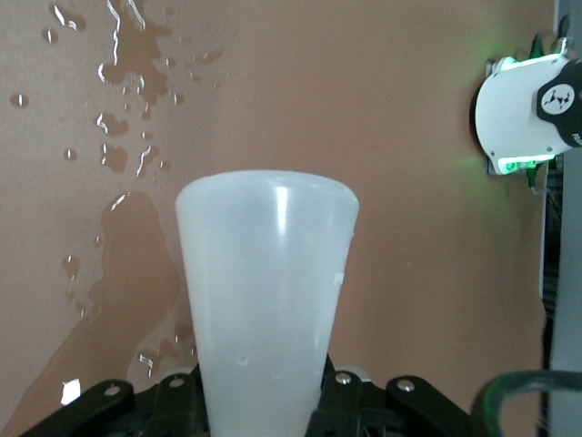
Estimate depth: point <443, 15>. Around 514 mm
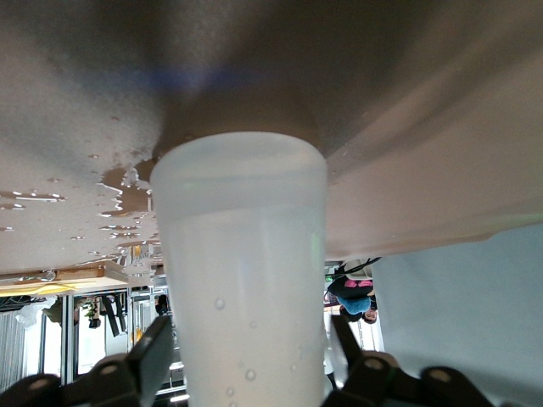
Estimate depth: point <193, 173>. Around 111 mm
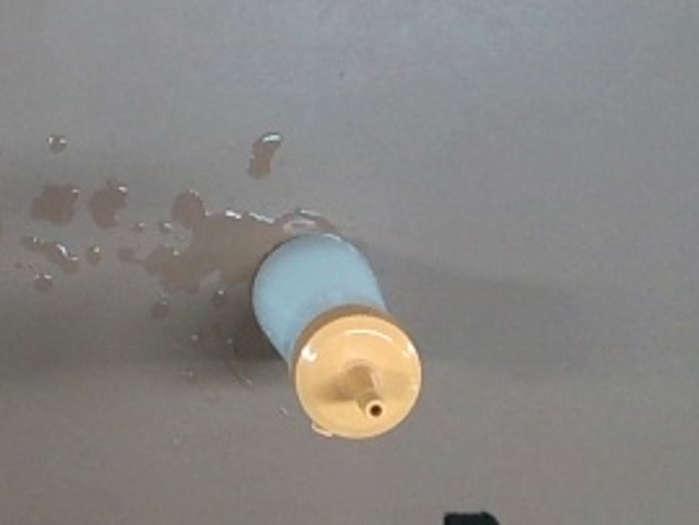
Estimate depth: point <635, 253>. Around 608 mm
